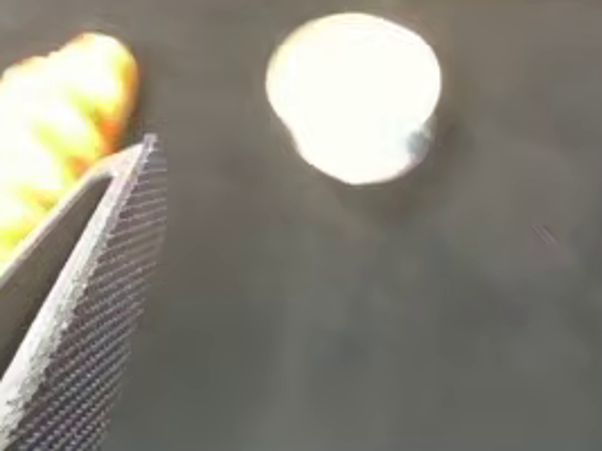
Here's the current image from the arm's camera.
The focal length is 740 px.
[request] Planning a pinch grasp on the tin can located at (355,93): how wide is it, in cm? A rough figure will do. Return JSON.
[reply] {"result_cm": 7}
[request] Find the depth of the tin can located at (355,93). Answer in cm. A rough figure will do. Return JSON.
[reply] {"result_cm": 30}
